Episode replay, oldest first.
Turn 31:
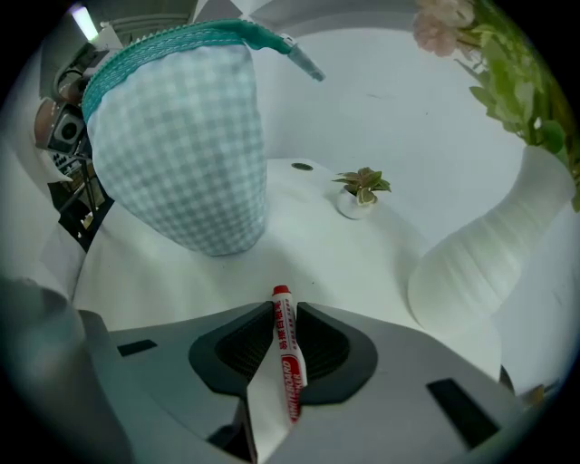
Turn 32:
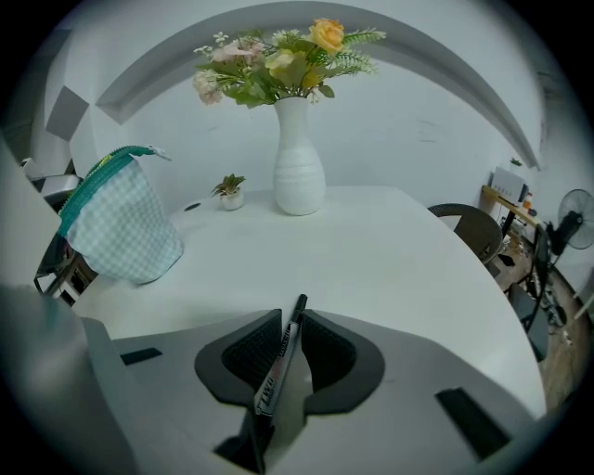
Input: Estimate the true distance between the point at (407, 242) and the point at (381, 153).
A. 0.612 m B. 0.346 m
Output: A
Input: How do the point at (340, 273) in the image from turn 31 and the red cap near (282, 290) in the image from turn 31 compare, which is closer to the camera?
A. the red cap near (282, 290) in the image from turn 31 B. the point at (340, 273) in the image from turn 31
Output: A
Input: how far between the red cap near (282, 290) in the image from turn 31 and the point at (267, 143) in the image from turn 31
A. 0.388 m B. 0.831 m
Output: B
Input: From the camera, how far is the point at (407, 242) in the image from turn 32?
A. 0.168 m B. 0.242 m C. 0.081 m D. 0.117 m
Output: A
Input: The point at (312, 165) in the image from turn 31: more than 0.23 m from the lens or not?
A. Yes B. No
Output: A
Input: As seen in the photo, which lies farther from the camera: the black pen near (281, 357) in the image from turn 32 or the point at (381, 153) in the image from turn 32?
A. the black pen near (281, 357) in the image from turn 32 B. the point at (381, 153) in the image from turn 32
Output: B
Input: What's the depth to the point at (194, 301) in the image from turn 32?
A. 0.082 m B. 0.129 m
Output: B
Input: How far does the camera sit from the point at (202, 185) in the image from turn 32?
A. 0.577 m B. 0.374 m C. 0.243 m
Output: A
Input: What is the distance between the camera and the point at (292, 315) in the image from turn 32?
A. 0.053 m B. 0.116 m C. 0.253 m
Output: B
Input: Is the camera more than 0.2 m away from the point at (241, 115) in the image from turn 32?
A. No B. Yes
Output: B
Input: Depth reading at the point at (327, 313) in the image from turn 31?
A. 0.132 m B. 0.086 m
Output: B
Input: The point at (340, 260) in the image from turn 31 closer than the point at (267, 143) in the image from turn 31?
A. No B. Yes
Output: B
